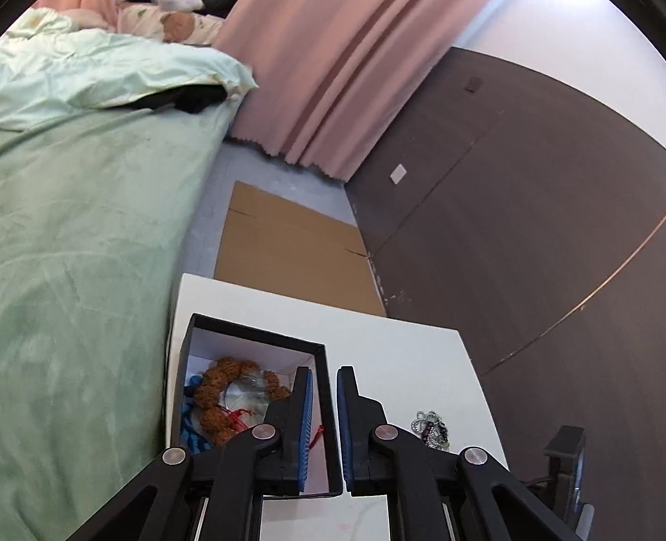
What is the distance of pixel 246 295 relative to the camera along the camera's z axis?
0.941ft

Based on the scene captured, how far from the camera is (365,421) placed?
78mm

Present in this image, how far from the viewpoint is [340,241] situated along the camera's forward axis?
1.367 metres

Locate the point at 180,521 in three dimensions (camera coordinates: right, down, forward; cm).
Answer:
(-3.2, 5.2, 3.8)

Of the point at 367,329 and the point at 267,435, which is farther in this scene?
the point at 367,329

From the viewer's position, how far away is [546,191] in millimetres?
694

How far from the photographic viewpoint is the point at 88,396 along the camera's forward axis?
137mm

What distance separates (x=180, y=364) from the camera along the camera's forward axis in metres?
0.153

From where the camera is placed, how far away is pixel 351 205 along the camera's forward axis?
5.533 feet

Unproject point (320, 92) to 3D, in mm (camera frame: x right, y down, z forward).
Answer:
(-55, -920, 1298)

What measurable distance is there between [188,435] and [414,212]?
1.196 metres

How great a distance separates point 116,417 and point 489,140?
1250 millimetres

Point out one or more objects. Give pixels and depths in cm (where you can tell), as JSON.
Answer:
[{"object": "white worktop", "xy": [391, 348], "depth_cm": 35.6}, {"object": "pale green blanket", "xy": [49, 263]}, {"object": "flat brown cardboard sheet", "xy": [286, 255], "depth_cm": 109.0}]

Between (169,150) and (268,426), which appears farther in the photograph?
(169,150)

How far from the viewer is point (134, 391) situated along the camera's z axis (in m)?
0.167

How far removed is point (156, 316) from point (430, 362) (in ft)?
1.143

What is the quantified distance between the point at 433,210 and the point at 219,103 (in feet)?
2.833

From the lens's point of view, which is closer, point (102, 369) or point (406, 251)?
point (102, 369)
